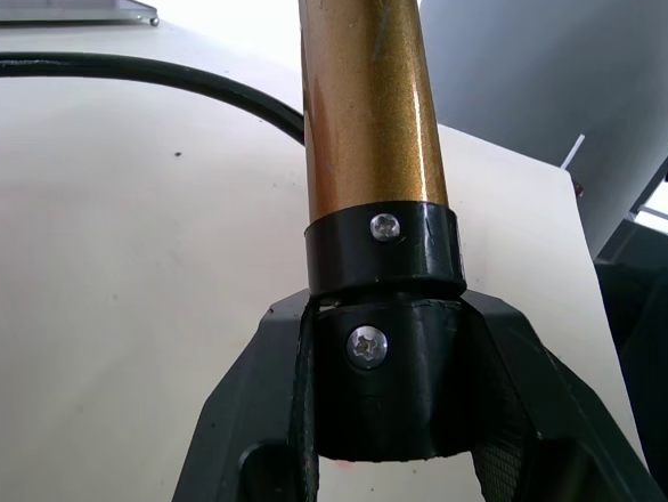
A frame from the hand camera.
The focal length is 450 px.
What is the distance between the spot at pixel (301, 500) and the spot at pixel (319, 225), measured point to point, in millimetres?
48
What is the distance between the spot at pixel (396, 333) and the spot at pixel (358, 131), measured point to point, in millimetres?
39
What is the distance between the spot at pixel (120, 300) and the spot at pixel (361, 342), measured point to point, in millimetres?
142
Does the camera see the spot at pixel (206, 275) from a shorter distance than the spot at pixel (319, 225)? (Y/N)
N.
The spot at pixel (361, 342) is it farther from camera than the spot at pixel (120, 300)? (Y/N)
N.
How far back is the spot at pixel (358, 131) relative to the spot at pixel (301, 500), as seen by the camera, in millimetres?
26
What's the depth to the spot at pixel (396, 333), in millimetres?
75
